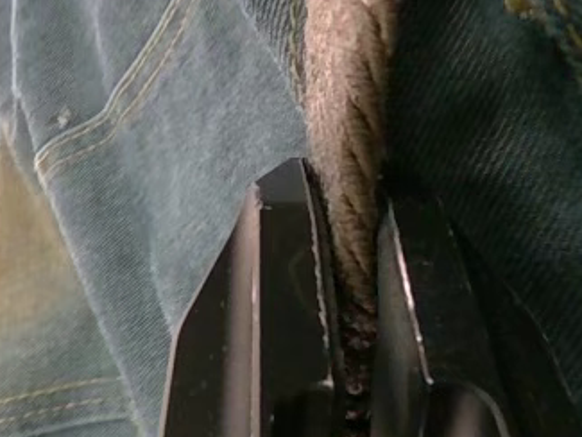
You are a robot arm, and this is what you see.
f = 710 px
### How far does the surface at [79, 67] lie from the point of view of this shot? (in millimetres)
201

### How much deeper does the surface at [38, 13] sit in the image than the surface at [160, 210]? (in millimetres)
52

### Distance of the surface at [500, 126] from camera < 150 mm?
Yes.

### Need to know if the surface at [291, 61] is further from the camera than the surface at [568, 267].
Yes.

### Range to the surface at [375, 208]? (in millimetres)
80

